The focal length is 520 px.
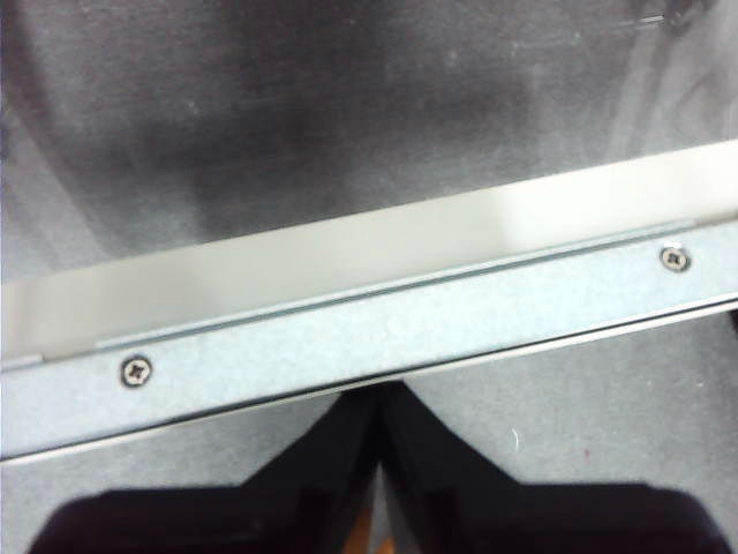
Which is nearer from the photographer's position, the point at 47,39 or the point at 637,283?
the point at 637,283

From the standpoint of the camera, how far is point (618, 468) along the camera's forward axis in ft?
0.81

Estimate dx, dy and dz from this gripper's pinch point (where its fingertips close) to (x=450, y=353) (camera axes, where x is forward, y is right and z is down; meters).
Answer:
(-0.015, 0.014, -0.014)

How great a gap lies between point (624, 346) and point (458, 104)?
132 millimetres

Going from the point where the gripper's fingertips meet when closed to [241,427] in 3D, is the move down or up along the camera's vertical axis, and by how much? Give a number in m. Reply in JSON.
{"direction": "down", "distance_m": 0.037}

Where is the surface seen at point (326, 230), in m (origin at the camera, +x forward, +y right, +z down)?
(0.130, -0.013, -0.012)

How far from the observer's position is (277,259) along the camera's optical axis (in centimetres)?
12.8

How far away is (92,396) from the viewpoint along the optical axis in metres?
0.11

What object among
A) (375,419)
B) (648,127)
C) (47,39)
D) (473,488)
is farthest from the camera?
(648,127)

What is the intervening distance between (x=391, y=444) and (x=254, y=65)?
0.567 ft

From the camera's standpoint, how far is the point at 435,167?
0.22 metres

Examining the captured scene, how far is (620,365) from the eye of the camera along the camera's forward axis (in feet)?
0.79

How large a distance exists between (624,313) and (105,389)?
0.11 metres

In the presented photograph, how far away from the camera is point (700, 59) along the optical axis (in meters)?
0.23

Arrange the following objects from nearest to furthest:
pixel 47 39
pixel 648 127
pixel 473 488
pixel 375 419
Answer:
pixel 473 488
pixel 375 419
pixel 47 39
pixel 648 127

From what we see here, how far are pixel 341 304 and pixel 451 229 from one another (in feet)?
0.11

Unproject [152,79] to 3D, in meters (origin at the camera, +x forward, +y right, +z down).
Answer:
(0.211, -0.090, -0.080)

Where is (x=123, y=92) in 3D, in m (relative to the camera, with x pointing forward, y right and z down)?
(0.211, -0.102, -0.074)

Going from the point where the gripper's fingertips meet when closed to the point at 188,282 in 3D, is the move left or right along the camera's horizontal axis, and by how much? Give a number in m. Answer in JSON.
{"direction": "left", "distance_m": 0.046}

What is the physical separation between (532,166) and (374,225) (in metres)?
0.12

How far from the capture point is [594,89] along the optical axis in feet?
0.73

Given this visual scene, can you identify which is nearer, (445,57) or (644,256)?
(644,256)

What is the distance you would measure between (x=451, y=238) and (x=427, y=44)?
4.92 inches

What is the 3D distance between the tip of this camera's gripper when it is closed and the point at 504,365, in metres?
0.13

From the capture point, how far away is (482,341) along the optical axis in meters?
0.11

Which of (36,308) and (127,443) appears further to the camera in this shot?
(127,443)

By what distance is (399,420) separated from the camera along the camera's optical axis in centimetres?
10.0
